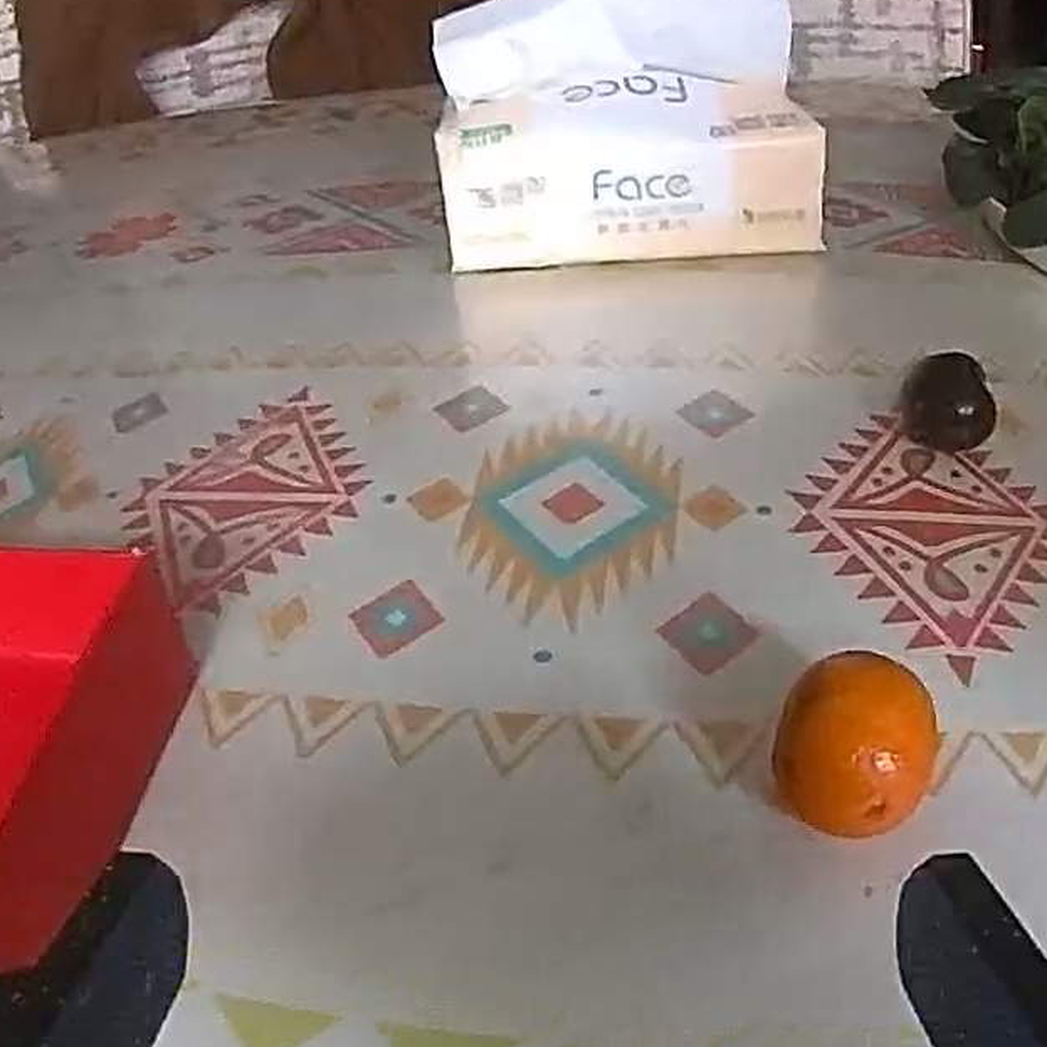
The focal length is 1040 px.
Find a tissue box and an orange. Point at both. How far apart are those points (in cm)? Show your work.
Tissue box: at (629, 167), depth ≈ 32.8 cm
Orange: at (862, 736), depth ≈ 16.0 cm
Difference in the image plane ≈ 16.6 cm
Depth difference = 32.8 - 16.0 = 16.8 cm
Distance = √(difference in the image plane² + depth difference²) = √(16.6² + 16.8²) = 23.6 cm
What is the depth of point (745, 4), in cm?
32.5
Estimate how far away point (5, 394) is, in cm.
33.4
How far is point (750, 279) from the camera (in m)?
0.344
